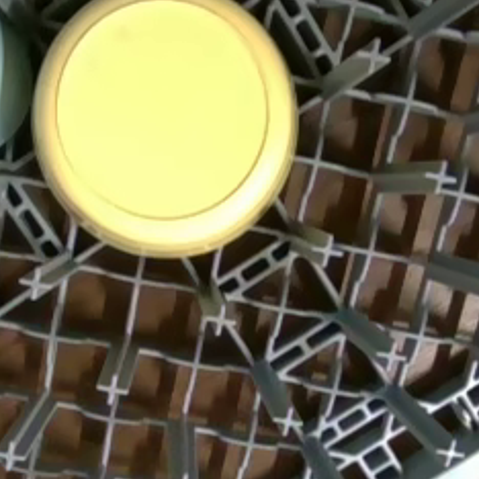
Operator: Planning a pinch grasp on the yellow bowl at pixel (166,95): how wide is it?
Robot: approx. 4.1 inches
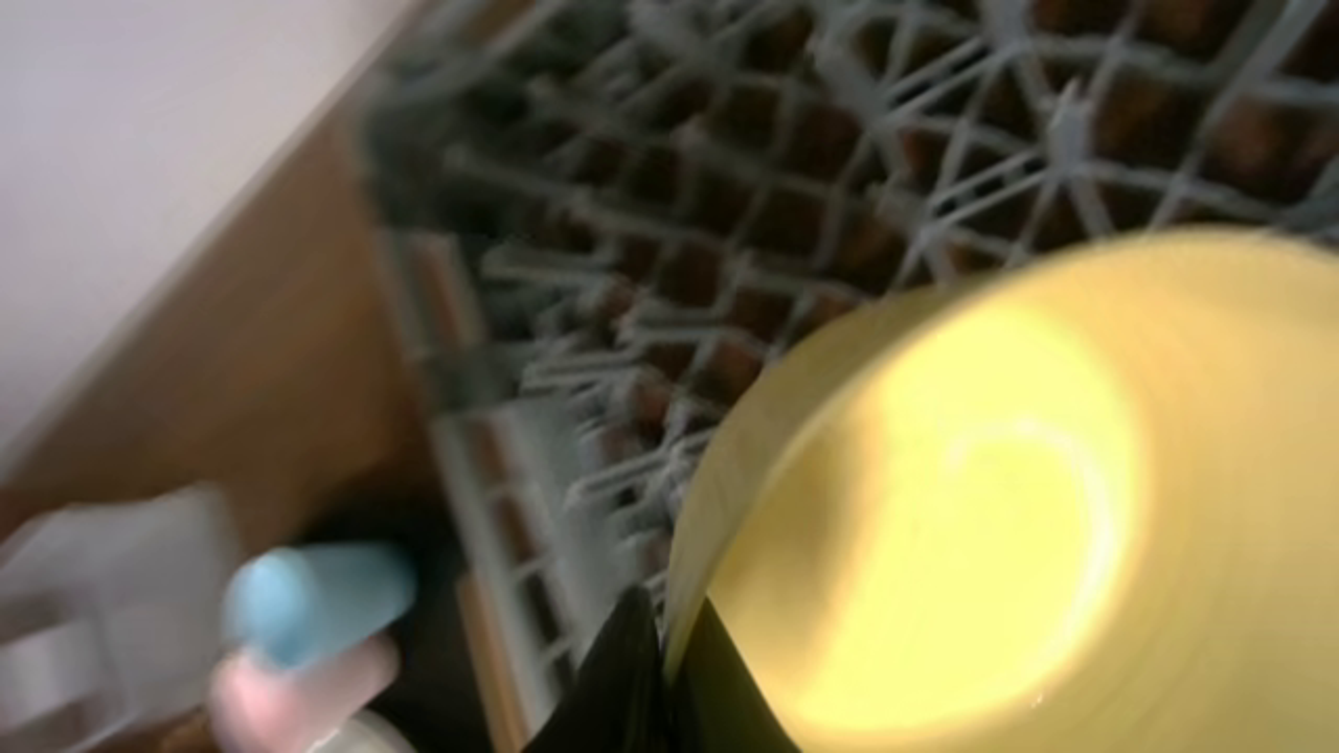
Operator: Planning a pinch grasp on the light-blue cup at pixel (319,595): how wide is it?
Robot: approx. 2.7 inches
